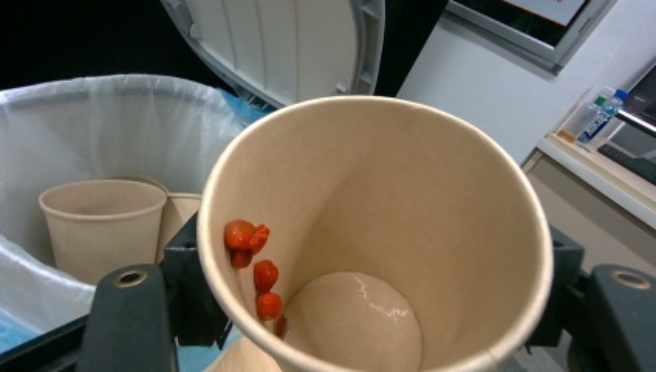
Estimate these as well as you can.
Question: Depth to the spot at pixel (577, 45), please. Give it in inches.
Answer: Roughly 43.7 inches

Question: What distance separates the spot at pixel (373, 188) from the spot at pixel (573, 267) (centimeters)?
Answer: Roughly 6.7 centimeters

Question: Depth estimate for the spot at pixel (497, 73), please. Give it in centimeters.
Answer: Roughly 131.6 centimeters

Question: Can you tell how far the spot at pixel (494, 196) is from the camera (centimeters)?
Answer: Roughly 8.5 centimeters

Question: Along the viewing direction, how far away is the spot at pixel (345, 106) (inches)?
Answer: Roughly 3.8 inches

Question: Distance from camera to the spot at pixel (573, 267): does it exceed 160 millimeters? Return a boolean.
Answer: False

